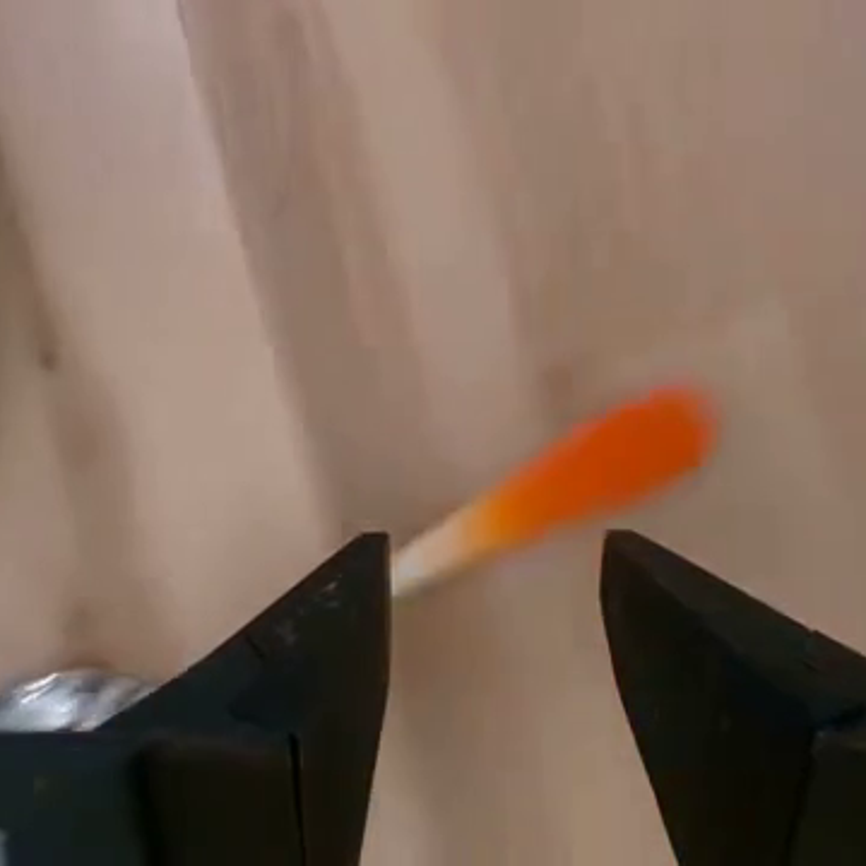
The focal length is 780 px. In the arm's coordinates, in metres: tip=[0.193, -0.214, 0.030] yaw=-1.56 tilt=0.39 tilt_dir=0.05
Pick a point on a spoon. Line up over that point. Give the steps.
Spoon: at (537, 499)
Spot straight below the gripper: (481, 546)
Offset right in the image ~ 0.011 m
Offset up in the image ~ 0.009 m
Image right, in the arm's axes = (cos(yaw), sin(yaw)) = (cos(-1.56), sin(-1.56)) = (0.011, -1.000)
Image up, in the arm's axes = (-sin(yaw), cos(yaw)) = (1.000, 0.011)
Move = offset right * image right + offset up * image up = 0.011 * (0.011, -1.000) + 0.009 * (1.000, 0.011) = (0.009, -0.011) m
New position = tip + move = (0.193, -0.214) + (0.009, -0.011) = (0.202, -0.225) m
Length of the move = sqrt(0.009**2 + (-0.011)**2) = 0.014 m
Lined up already (within 0.02 m)? 0.014 < 0.02, so yes
